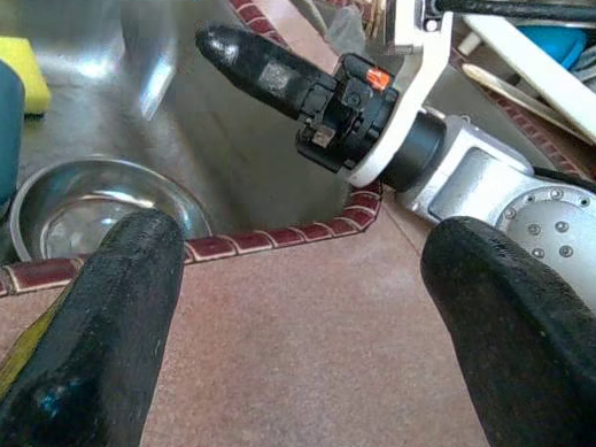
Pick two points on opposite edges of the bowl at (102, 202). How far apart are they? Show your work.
Actual span ≈ 13.2 cm
Opposite edges: (10, 217), (188, 190)
Span in the image = √((188 - 10)² + (217 - 190)²) = 180 px
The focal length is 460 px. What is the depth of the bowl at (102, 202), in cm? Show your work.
Distance = focal length × actual span / span in the image = 460 × 13.2 / 180 = 33.7 cm
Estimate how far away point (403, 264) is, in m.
0.230
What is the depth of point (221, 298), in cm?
15.7
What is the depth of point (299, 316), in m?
0.170
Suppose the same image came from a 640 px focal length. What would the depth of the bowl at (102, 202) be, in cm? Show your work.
Distance = focal length × actual span / span in the image = 640 × 13.2 / 180 = 46.9 cm
